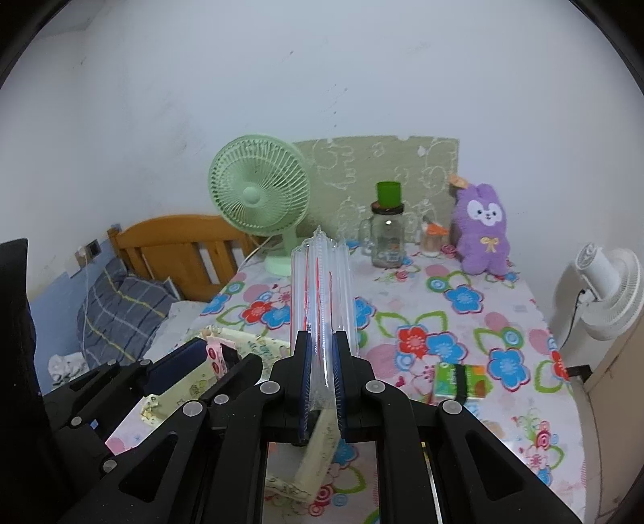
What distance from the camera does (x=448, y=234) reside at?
596mm

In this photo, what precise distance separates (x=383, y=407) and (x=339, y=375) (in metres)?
0.03

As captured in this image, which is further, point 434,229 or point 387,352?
point 434,229

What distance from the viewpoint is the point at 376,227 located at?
50.4 cm

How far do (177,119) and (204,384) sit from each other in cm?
79.1

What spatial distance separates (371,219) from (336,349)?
0.45 m

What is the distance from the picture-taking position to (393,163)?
1.798ft

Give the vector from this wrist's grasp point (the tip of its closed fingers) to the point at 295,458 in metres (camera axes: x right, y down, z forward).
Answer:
(-0.030, 0.175, 0.101)

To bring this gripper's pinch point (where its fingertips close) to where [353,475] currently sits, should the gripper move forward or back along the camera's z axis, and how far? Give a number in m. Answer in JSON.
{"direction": "forward", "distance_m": 0.080}

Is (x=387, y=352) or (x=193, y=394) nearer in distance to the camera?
(x=193, y=394)

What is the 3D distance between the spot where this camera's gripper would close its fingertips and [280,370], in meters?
0.04

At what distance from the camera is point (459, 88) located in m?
0.39

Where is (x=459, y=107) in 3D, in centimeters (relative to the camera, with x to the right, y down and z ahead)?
(32.9, -39.7, 41.5)

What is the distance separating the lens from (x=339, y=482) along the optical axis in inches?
8.05

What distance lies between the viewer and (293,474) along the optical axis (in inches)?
8.35

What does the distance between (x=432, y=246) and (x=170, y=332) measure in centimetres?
72.0

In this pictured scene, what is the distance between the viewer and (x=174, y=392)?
23.9 cm

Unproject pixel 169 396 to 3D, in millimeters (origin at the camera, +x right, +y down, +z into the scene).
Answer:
(-180, 143, 232)

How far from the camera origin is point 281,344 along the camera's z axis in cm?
27.3

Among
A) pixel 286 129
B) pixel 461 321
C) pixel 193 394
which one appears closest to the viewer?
pixel 193 394

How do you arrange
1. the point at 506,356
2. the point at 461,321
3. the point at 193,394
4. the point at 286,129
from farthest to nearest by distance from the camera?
1. the point at 286,129
2. the point at 461,321
3. the point at 506,356
4. the point at 193,394

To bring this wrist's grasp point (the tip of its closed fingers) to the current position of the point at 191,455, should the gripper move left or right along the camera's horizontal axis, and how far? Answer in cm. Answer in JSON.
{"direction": "left", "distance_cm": 3.6}

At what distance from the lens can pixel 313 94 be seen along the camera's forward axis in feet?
1.62

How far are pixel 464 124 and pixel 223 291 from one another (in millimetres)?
709

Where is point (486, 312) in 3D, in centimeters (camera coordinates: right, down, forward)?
(30.8, 6.8, 38.0)

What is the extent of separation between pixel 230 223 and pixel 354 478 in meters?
0.51

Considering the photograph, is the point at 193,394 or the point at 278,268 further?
the point at 278,268
